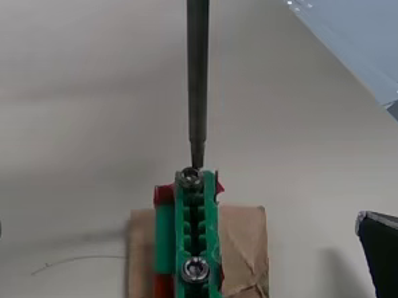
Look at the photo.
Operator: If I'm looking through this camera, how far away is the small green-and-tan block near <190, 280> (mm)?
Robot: 90
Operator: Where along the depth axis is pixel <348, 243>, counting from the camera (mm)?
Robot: 114
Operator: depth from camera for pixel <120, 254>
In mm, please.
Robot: 111
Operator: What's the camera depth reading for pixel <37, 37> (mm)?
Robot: 174
